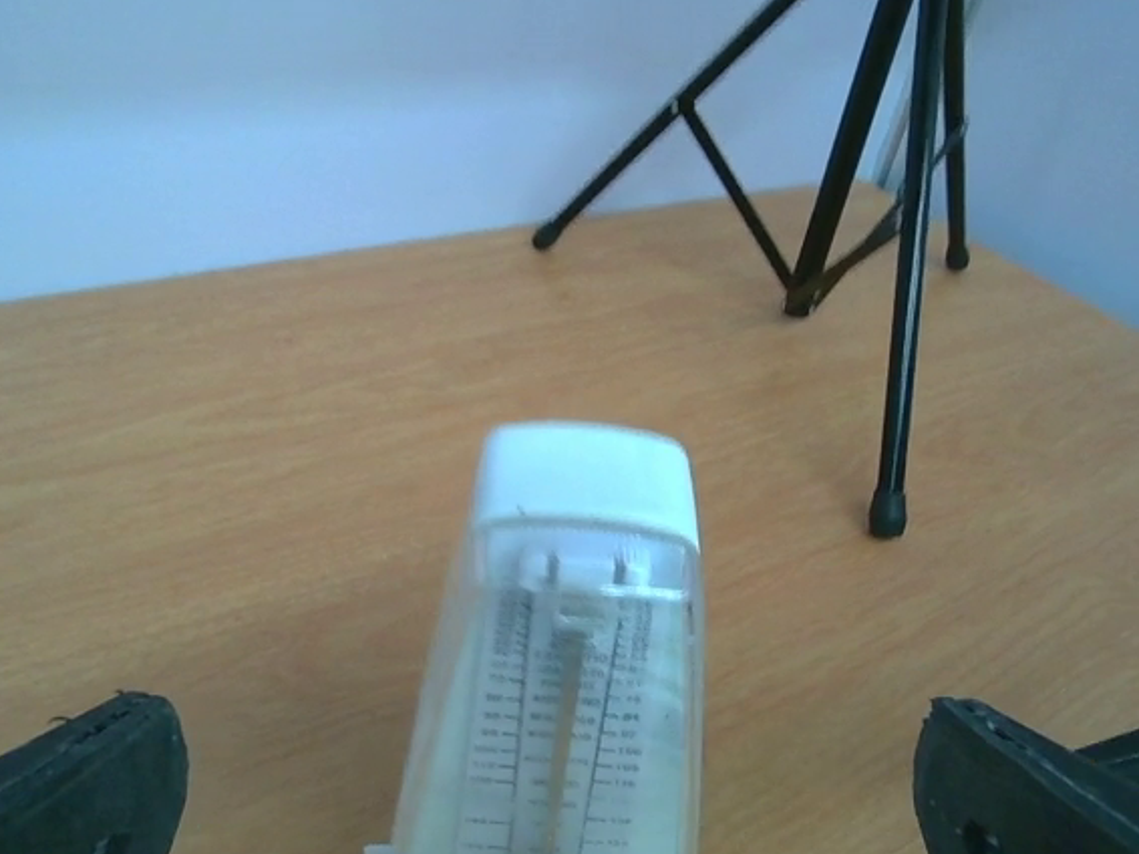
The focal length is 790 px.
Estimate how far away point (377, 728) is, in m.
0.311
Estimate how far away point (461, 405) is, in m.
0.470
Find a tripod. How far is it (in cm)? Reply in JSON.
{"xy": [938, 51], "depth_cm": 39.7}
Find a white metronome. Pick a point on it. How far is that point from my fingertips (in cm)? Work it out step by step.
Where the fingertips would meet: pixel (550, 742), depth ≈ 9.5 cm
White metronome: pixel (548, 796), depth ≈ 16.1 cm
Forward = object depth − fingertip depth = 16.1 − 9.5 = 6.6 cm
Right of the fingertips ≈ 0.0 cm
Down from the fingertips ≈ 3.4 cm
Straight-line distance = √(forward² + right² + down²) = √(6.6² + 0.0² + 3.4²) = 7.4 cm
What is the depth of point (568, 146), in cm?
63.8
